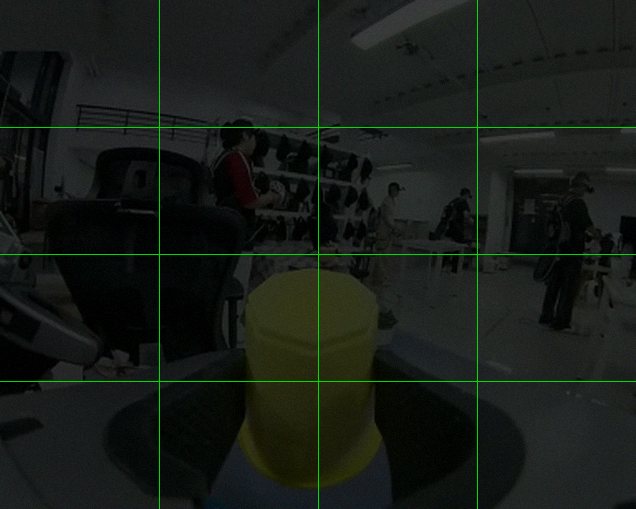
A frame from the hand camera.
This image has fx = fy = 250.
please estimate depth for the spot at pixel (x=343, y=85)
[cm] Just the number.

314

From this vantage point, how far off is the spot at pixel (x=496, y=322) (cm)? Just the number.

249

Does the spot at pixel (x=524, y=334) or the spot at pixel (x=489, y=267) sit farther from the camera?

spot at pixel (x=489, y=267)

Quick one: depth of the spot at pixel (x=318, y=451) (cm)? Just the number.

8

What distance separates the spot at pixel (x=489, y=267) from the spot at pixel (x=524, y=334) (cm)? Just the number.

309

